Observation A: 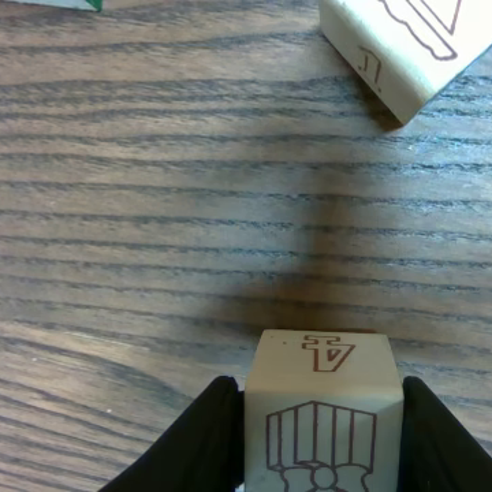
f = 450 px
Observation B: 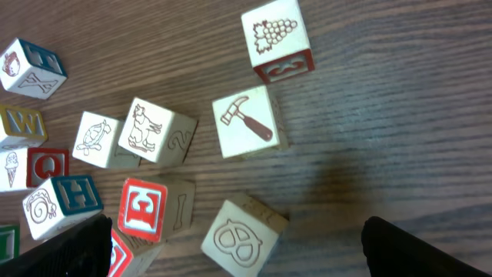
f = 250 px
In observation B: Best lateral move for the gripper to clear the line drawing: right.
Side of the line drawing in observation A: right.
